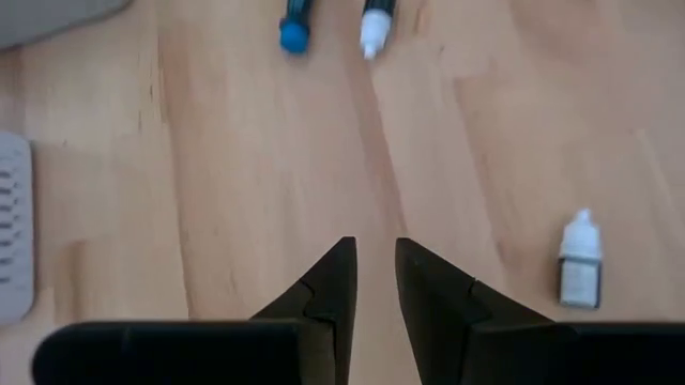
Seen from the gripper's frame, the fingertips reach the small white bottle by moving 104 mm right, 33 mm down and 51 mm forward.
